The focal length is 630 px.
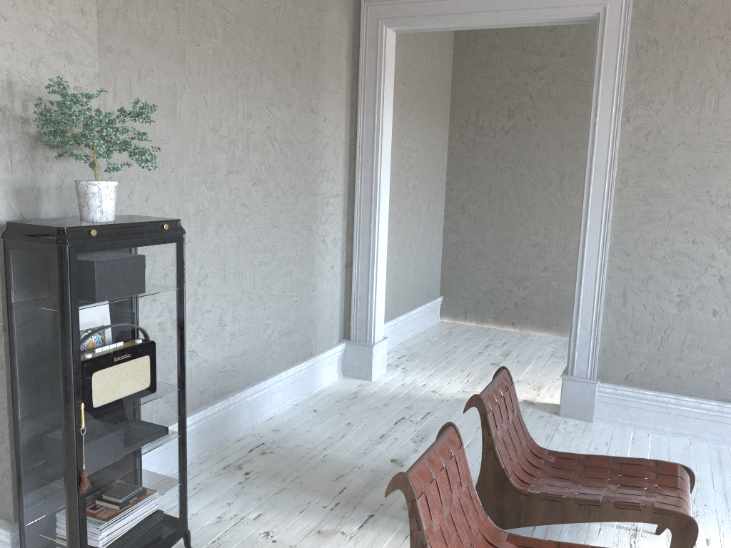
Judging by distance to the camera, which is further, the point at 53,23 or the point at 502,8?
the point at 502,8

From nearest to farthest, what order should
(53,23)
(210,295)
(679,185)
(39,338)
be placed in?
(39,338), (53,23), (210,295), (679,185)

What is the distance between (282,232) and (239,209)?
498mm

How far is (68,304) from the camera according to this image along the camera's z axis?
2.07m

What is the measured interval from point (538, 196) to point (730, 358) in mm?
3081

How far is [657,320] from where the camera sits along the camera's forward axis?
13.9 feet

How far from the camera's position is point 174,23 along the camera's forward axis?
3192 millimetres

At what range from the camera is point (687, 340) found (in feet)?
13.8

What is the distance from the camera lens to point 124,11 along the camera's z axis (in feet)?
9.53

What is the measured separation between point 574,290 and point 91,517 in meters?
3.31

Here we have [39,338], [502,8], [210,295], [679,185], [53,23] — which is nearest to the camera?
[39,338]

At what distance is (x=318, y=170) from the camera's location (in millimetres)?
4614

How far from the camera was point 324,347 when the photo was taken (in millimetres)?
4976

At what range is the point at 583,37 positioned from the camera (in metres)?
6.40

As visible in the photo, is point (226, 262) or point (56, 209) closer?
point (56, 209)

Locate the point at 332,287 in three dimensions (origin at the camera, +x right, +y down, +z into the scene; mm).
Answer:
(-478, 104, 4992)

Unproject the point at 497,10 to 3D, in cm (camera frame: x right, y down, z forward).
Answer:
(73, -183, 439)

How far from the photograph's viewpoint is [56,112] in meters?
2.42

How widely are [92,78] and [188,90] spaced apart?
810mm

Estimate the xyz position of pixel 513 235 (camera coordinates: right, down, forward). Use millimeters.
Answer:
(1328, -420, 6948)

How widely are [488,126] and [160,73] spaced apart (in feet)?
14.4

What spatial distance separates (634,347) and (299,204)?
8.25 feet

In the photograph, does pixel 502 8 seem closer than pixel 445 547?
No
